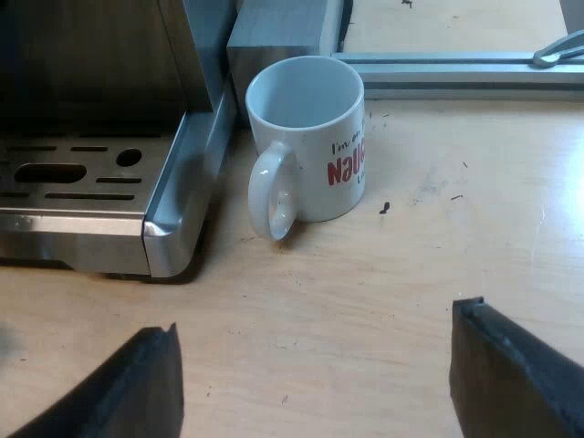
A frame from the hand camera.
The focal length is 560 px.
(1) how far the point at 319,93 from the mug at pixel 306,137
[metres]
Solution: 0.07 metres or so.
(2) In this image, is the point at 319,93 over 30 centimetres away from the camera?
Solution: yes
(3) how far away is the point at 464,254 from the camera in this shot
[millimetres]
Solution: The point at 464,254 sits about 399 millimetres away.
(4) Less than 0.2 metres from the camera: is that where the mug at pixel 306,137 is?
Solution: no
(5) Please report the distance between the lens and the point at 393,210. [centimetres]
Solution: Around 43 centimetres.
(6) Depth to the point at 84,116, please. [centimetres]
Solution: That's 45 centimetres.
